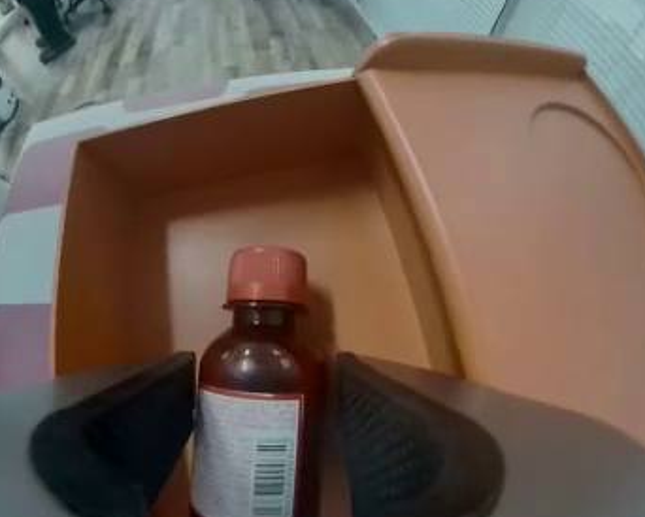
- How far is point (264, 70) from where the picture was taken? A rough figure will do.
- 115 centimeters
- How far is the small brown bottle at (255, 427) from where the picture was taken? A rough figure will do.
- 8 centimeters
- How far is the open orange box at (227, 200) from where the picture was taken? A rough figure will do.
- 15 centimeters
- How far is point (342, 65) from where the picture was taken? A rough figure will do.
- 123 centimeters
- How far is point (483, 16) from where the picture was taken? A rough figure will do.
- 70 centimeters
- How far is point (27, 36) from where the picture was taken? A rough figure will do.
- 105 centimeters
